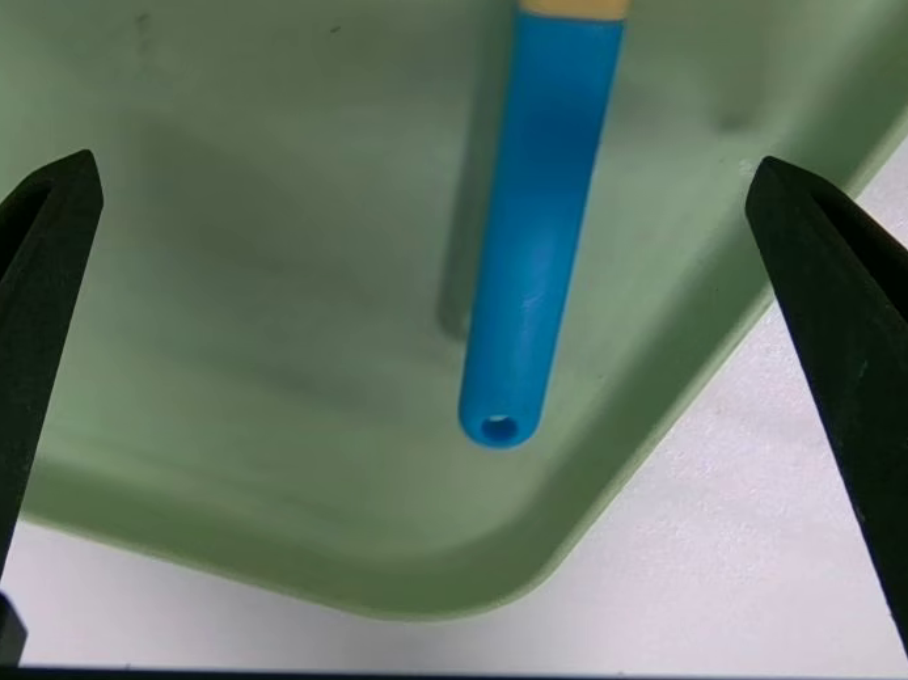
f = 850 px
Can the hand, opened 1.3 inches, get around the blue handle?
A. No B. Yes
B
